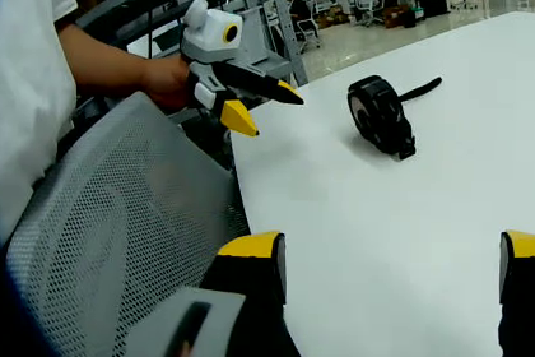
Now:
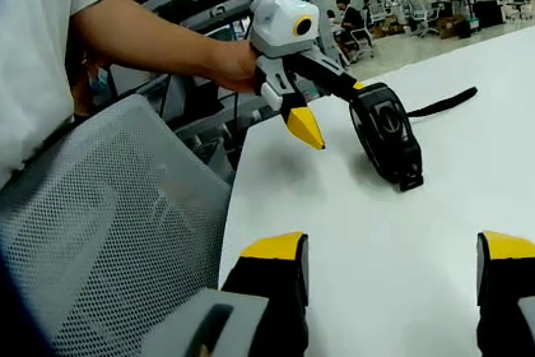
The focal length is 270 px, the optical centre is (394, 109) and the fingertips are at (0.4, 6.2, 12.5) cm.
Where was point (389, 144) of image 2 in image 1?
[389, 124]
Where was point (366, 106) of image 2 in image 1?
[370, 94]
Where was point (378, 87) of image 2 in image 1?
[375, 79]
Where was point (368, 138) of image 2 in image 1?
[370, 120]
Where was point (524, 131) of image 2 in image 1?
[486, 113]
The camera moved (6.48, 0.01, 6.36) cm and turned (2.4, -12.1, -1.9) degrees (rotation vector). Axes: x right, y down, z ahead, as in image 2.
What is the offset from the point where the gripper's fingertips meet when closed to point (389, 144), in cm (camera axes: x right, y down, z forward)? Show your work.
In image 1: (389, 124)
Lens distortion: small
Without the rotation = (389, 124) rotated by (-2.4, 12.1, 1.9) degrees = (446, 137)
Shift in x = 446 − 389 = 57 px
Pixels from centre = 446 − 394 = 52 px
Depth = (focal length × move right − pixels from centre × move ahead) ÷ shift = (270 × 6.48 − 52 × 6.36) ÷ 57 = (1749.6 − 330.72) ÷ 57 = 1418.88 ÷ 57 = 24.9 cm
Right of the camera = (x − centre x) × depth ÷ focal length = (389 − 394) × 24.9 ÷ 270 = -0.5 cm
Down from the camera = (y − centre y) × depth ÷ focal length = (144 − 109) × 24.9 ÷ 270 = 3.2 cm
From the fingertips = (right, down, depth) − fingertips = (-0.5, 3.2, 24.9) − (0.4, 6.2, 12.5) = (-0.9, -3.0, 12.4) cm
Would the fingertips close on that exact spot? no
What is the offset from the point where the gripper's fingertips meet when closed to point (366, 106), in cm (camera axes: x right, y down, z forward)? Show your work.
In image 1: (370, 94)
Lens distortion: small
Without the rotation = (370, 94) rotated by (-2.4, 12.1, 1.9) degrees = (428, 105)
Shift in x = 428 − 366 = 62 px
Pixels from centre = 428 − 394 = 34 px
Depth = (focal length × move right − pixels from centre × move ahead) ÷ shift = (270 × 6.48 − 34 × 6.36) ÷ 62 = (1749.6 − 216.24) ÷ 62 = 1533.36 ÷ 62 = 24.7 cm
Right of the camera = (x − centre x) × depth ÷ focal length = (366 − 394) × 24.7 ÷ 270 = -2.6 cm
Down from the camera = (y − centre y) × depth ÷ focal length = (106 − 109) × 24.7 ÷ 270 = -0.3 cm
From the fingertips = (right, down, depth) − fingertips = (-2.6, -0.3, 24.7) − (0.4, 6.2, 12.5) = (-3.0, -6.5, 12.2) cm
Would the fingertips close on that exact spot? no
